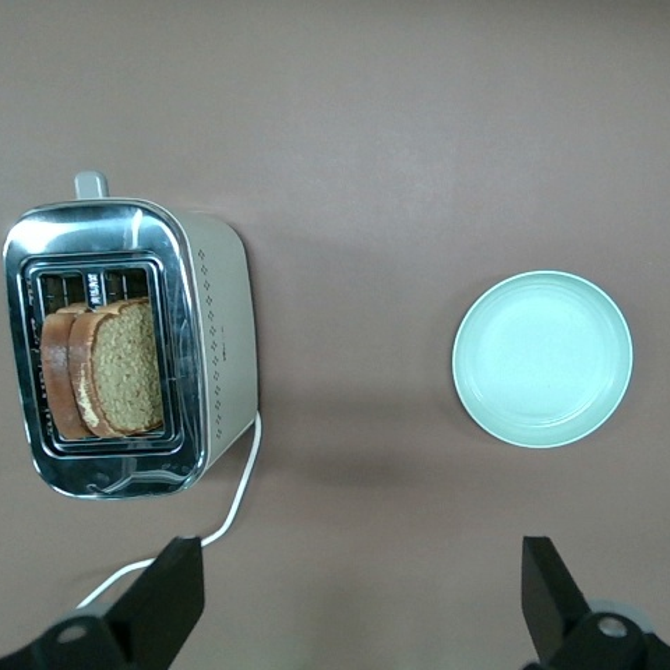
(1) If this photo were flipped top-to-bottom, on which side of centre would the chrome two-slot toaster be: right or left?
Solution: Left.
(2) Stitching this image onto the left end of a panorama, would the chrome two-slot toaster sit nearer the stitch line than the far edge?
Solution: No.
